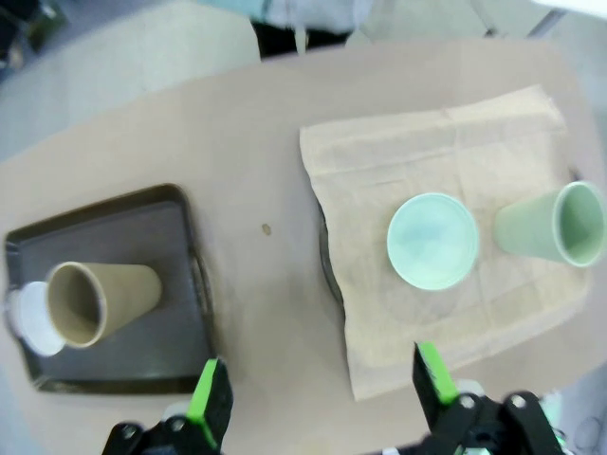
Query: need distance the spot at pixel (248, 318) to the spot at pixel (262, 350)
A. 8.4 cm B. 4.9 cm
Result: B
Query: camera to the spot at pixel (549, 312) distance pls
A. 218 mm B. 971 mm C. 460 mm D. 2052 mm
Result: C
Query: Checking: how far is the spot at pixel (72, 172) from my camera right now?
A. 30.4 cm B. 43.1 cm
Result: B
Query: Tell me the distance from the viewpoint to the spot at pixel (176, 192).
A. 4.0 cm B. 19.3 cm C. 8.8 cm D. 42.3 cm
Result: D
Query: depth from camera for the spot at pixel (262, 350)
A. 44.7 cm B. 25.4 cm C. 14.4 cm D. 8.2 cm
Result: A
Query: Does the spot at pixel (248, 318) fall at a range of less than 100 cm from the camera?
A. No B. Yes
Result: B
